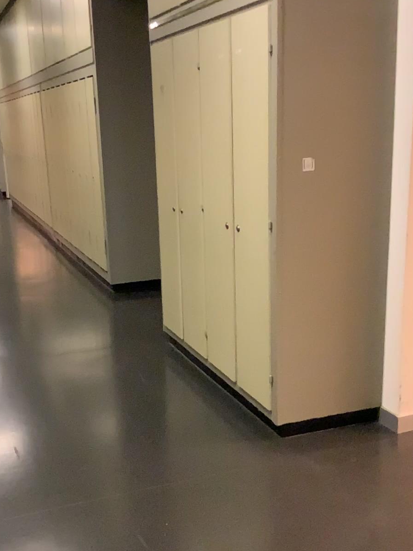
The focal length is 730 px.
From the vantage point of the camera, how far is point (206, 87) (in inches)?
142

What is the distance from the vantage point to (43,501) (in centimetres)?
276

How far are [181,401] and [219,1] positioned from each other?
1.92 metres

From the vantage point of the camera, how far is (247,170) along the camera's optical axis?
3236 mm

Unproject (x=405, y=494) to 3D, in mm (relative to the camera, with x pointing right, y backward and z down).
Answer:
(759, -2750, 833)

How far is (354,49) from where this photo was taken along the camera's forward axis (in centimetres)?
303

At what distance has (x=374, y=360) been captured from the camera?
3.36 meters

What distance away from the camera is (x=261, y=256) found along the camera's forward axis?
3214 mm

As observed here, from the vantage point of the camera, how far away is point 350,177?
3149mm

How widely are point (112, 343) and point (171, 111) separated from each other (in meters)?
1.52

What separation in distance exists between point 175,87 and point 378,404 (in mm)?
2014

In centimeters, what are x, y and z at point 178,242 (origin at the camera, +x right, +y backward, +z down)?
(-16, -426, -19)

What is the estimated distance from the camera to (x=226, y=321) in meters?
3.64

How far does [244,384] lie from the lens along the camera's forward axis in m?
3.52

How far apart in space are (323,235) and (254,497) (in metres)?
1.13

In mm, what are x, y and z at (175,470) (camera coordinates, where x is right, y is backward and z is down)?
(-131, -2993, 808)

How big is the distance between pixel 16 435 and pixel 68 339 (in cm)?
150
